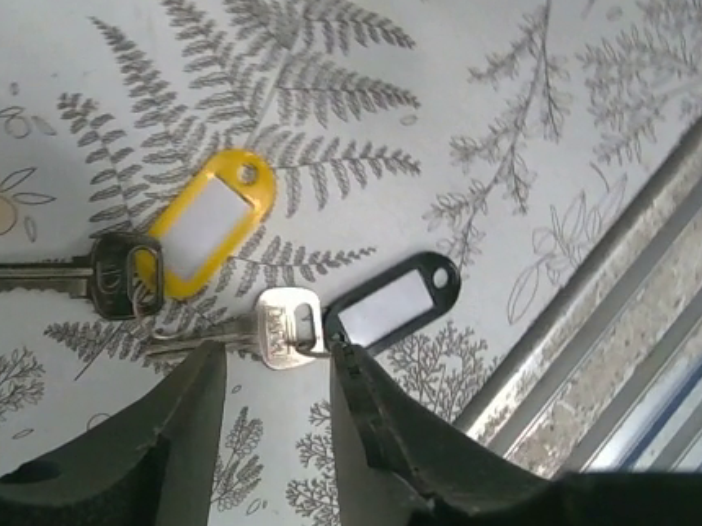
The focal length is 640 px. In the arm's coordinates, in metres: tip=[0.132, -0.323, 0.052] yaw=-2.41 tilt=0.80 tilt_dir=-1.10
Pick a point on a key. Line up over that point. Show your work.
Key: at (102, 276)
Going straight down, the gripper lands at: (240, 326)
Gap right in the image ≈ -0.039 m
Gap up in the image ≈ 0.016 m
Image right, in the arm's axes = (cos(yaw), sin(yaw)) = (cos(-2.41), sin(-2.41)) = (-0.744, -0.668)
Image up, in the arm's axes = (-sin(yaw), cos(yaw)) = (0.668, -0.744)
Move = gap right * image right + gap up * image up = -0.039 * (-0.744, -0.668) + 0.016 * (0.668, -0.744) = (0.040, 0.014) m
Target = tip + move = (0.132, -0.323) + (0.040, 0.014) = (0.172, -0.309) m
Length of the move = sqrt(0.040^2 + 0.014^2) = 0.042 m
Lined up to begin with (within 0.02 m)? 0.042 >= 0.02, so no
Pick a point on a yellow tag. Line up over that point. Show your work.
Yellow tag: at (229, 196)
Going straight down, the gripper lands at: (240, 326)
Gap right in the image ≈ -0.003 m
Gap up in the image ≈ 0.038 m
Image right, in the arm's axes = (cos(yaw), sin(yaw)) = (cos(-2.41), sin(-2.41)) = (-0.744, -0.668)
Image up, in the arm's axes = (-sin(yaw), cos(yaw)) = (0.668, -0.744)
Move = gap right * image right + gap up * image up = -0.003 * (-0.744, -0.668) + 0.038 * (0.668, -0.744) = (0.028, -0.026) m
Target = tip + move = (0.132, -0.323) + (0.028, -0.026) = (0.160, -0.349) m
Length of the move = sqrt(0.028^2 + (-0.026)^2) = 0.038 m
Lined up to begin with (within 0.02 m)? 0.038 >= 0.02, so no
